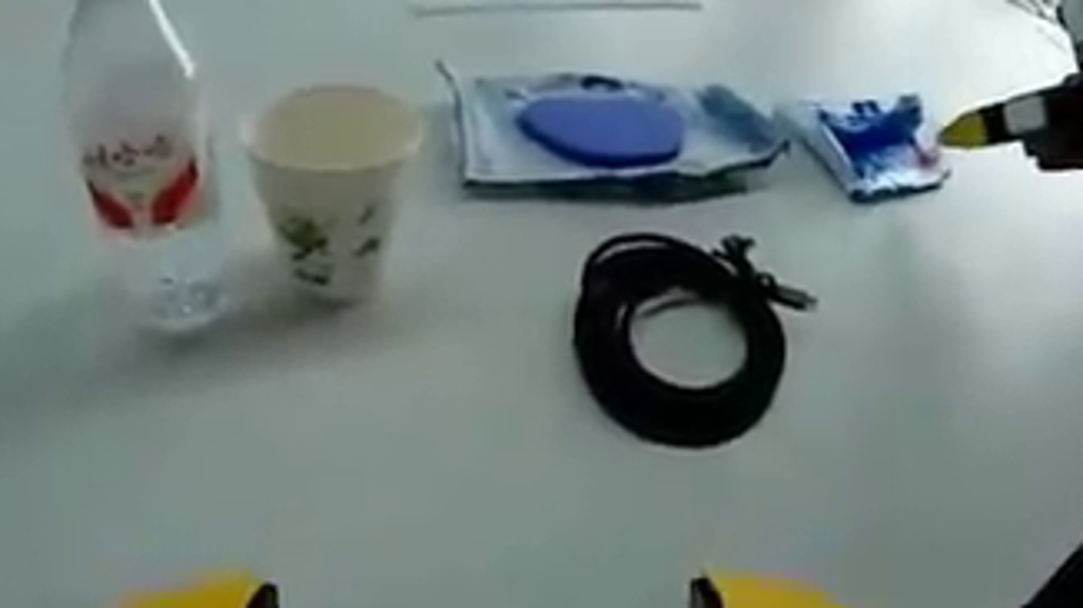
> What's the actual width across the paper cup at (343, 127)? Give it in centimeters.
6.2 centimeters
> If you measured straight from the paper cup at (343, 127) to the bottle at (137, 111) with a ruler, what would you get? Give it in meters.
0.105 meters
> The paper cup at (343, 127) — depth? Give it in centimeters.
30.4 centimeters
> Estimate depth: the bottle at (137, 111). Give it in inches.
8.5 inches
